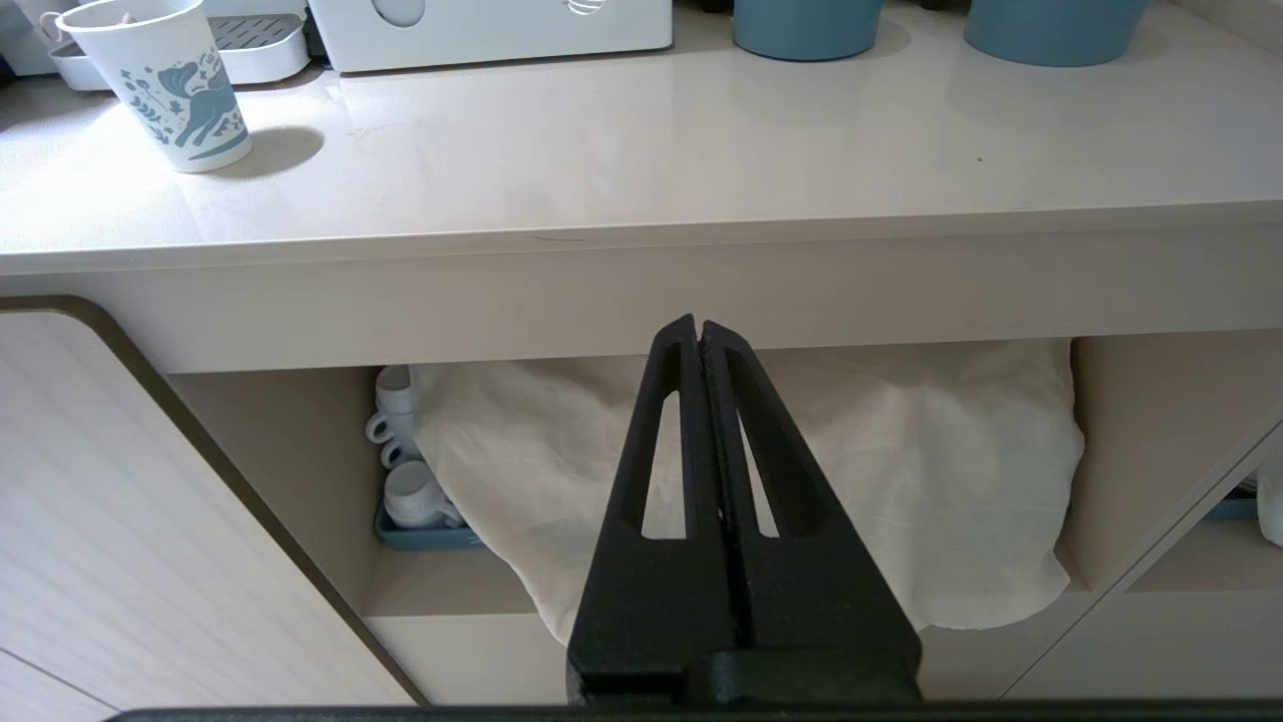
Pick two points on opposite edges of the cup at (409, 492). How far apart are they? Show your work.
Real size ≈ 7.8 cm
Endpoints: (393, 468), (431, 525)
Size in pixels = √((431 - 393)² + (525 - 468)²) = 69 px
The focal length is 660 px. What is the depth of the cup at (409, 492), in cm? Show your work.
Depth = focal length · real size / size in pixels = 660 · 7.8 / 69 = 74.6 cm
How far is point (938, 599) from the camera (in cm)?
69.7
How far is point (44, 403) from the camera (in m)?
0.438
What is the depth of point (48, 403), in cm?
43.8
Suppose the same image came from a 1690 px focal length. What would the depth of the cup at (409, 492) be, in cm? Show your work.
Depth = focal length · real size / size in pixels = 1690 · 7.8 / 69 = 191.0 cm
